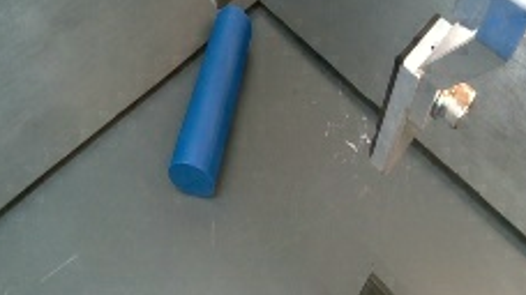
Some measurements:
What's the minimum gripper opening that fits around the peg @ (x=211, y=104)? about 4.2 cm
The peg @ (x=211, y=104) is how far from the camera? about 32.0 cm
